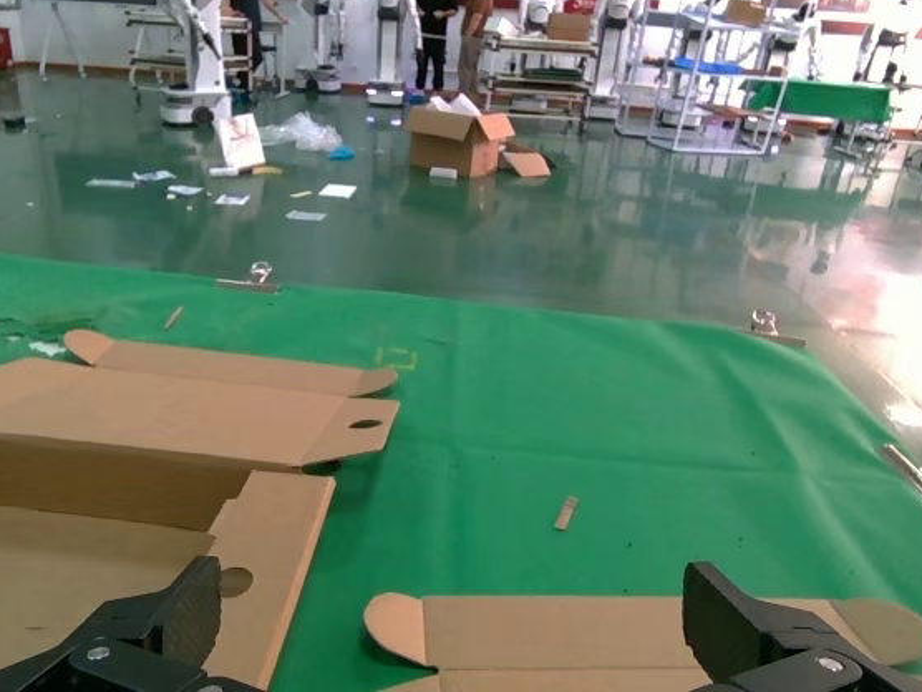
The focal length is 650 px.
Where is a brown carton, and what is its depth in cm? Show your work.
Position in the image: (448, 140)
Opposite edges: (412, 139), (498, 147)
Span in pixels = sqrt((498 - 412)^2 + (147 - 139)^2) = 86 px
True span: about 56.8 cm
Depth = focal length * true span / span in pixels = 650 * 56.8 / 86 = 429.3 cm
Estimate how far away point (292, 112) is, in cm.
542.1
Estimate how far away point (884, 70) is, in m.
5.062
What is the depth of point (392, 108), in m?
5.896
